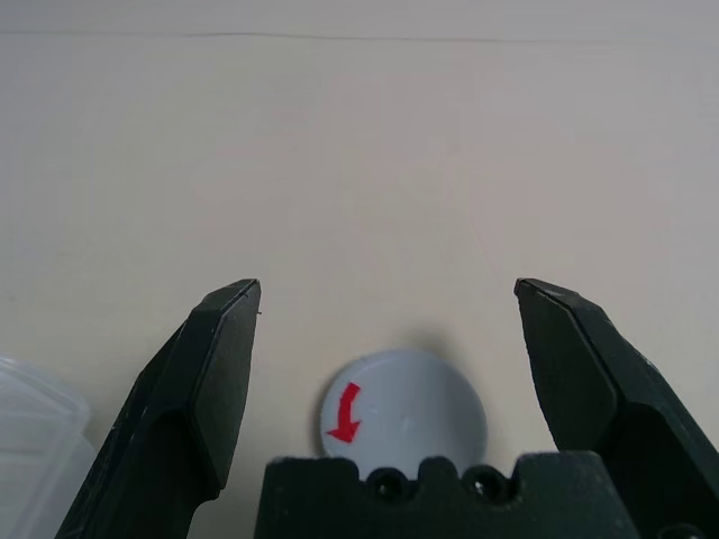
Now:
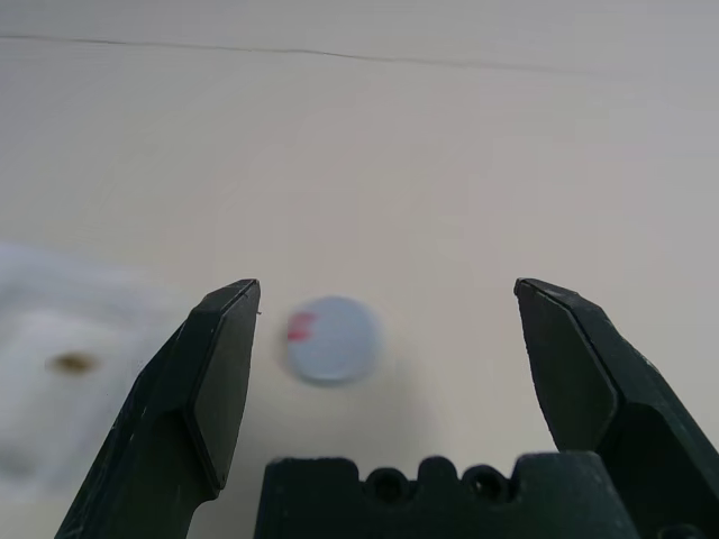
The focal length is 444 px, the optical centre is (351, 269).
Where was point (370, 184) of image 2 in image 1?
[392, 177]
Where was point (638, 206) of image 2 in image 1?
out of view
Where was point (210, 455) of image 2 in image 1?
on the gripper
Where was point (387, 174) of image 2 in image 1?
[412, 162]
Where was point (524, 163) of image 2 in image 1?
[586, 136]
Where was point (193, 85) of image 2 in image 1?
[111, 71]
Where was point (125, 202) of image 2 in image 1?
[15, 231]
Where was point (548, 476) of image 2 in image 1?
on the gripper
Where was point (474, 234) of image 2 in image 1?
[565, 232]
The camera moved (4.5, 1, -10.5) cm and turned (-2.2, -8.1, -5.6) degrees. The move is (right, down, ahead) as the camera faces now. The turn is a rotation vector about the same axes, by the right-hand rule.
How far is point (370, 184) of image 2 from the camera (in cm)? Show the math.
Same point in image 1: (392, 177)
Lens distortion: small
Without the rotation = (392, 177) rotated by (2.2, 8.1, 5.6) degrees = (467, 164)
Disparity in x = 467 - 370 = 97 px
Pixels from centre = 467 - 351 = 116 px
Depth = (focal length * move right - pixels from centre * move ahead) / disparity = (444 * 4.5 - 116 * (-10.5)) / 97 = (1998 - (-1218)) / 97 = 3216 / 97 = 33.2 cm
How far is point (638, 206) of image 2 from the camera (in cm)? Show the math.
Same point in image 1: out of view, so can't triangulate
Depth by eye ~ 28.9 cm
